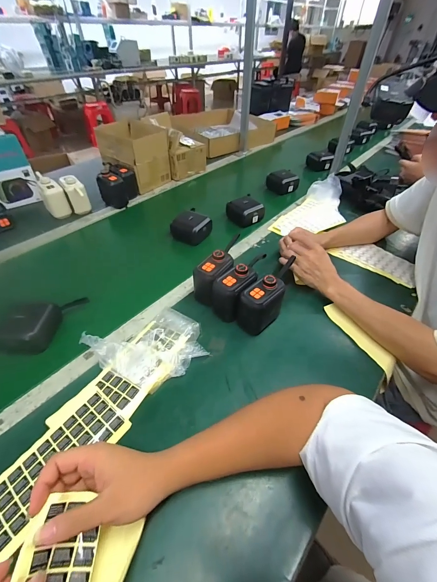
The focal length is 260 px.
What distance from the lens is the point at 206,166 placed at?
96.9cm

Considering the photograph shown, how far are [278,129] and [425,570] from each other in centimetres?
148.9

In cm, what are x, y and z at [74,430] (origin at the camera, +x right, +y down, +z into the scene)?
(-20.5, 19.9, 37.4)

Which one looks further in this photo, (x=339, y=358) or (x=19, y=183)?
(x=19, y=183)

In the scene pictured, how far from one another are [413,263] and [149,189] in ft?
2.698

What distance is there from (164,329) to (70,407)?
7.34 inches

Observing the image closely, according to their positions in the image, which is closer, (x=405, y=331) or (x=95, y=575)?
(x=95, y=575)

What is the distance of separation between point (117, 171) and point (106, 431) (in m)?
0.766

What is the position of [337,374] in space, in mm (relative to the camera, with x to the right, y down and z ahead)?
(225, 159, 495)

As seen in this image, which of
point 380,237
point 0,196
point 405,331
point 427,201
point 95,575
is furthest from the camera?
point 0,196

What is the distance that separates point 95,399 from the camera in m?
0.403

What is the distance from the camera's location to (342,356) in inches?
19.82

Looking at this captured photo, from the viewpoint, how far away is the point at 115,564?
0.266m

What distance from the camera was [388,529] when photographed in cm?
19.1

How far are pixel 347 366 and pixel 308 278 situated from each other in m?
0.187

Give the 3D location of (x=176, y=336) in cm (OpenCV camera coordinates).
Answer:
(-7.8, 8.5, 48.4)

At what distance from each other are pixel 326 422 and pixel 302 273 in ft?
1.023

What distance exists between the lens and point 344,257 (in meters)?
0.695

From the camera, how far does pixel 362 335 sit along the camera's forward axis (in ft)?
1.652

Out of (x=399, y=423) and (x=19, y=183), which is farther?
(x=19, y=183)

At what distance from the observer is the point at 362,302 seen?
0.513 m

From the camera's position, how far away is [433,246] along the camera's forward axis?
555 millimetres

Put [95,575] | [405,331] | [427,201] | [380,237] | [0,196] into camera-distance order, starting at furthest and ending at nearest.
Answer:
[0,196] > [380,237] > [427,201] > [405,331] > [95,575]
